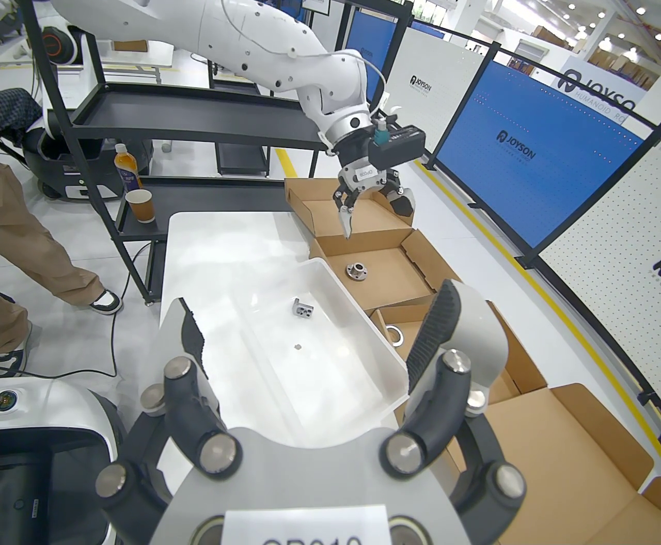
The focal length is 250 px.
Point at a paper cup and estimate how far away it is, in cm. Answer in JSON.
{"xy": [141, 201], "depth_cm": 76.9}
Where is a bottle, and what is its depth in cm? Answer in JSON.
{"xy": [125, 161], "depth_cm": 77.5}
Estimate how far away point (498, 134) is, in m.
1.762
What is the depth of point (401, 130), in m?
0.311
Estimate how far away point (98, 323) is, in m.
0.971
